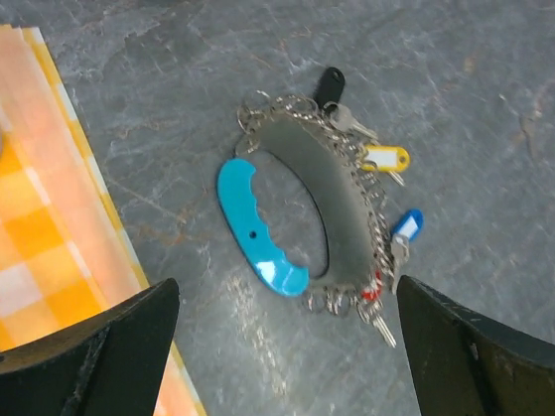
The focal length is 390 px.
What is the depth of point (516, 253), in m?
0.419
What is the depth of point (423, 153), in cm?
38.0
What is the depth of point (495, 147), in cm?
42.2
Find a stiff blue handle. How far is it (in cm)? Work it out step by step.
Pixel: (282, 277)
Edge pixels: (224, 163), (292, 295)
Size in pixels = √((292 − 224)² + (295 − 163)²) = 148 px
Actual size ≈ 11.3 cm
Distance = focal length × actual size / size in pixels = 390 × 11.3 / 148 = 29.8 cm
